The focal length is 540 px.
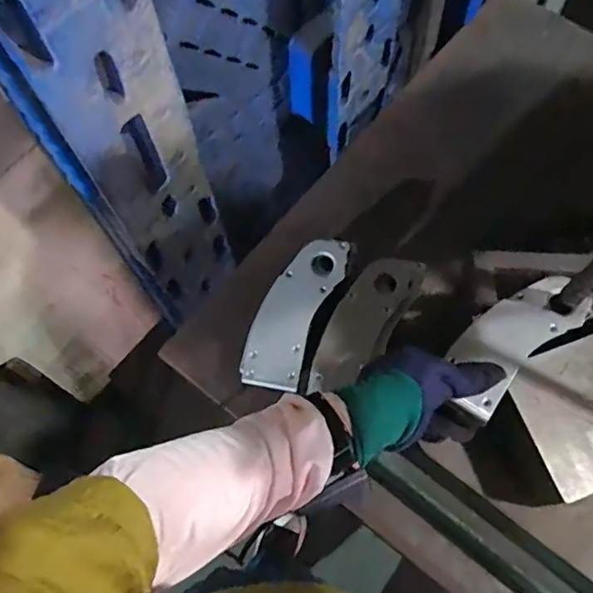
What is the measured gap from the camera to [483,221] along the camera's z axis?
2.449ft

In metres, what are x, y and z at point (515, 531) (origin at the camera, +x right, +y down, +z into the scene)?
(0.220, 0.236, 0.521)

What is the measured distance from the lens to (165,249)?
835mm

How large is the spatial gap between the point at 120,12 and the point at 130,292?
28.21 inches

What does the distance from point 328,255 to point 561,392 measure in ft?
0.881

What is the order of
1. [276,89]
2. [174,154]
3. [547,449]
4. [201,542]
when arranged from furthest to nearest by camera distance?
[276,89], [174,154], [547,449], [201,542]

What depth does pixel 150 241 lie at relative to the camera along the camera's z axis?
0.793 metres

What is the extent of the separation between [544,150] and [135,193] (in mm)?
549

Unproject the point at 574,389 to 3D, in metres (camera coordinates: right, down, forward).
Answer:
(0.252, 0.085, 0.476)

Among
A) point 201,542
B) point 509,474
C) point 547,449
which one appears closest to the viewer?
point 201,542

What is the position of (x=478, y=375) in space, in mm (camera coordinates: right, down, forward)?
(161, 70, 470)

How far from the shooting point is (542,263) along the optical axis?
527 millimetres

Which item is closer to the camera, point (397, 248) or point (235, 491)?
point (235, 491)

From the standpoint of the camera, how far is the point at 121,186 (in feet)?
2.265

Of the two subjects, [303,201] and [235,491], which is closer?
[235,491]

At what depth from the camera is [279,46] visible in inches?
36.68

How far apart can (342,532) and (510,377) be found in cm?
90.1

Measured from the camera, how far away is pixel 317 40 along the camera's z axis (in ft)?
3.175

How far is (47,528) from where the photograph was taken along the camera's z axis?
0.273 metres

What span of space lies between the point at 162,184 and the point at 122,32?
0.208 meters

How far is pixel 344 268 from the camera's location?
1.944 ft

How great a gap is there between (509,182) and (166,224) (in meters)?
0.482
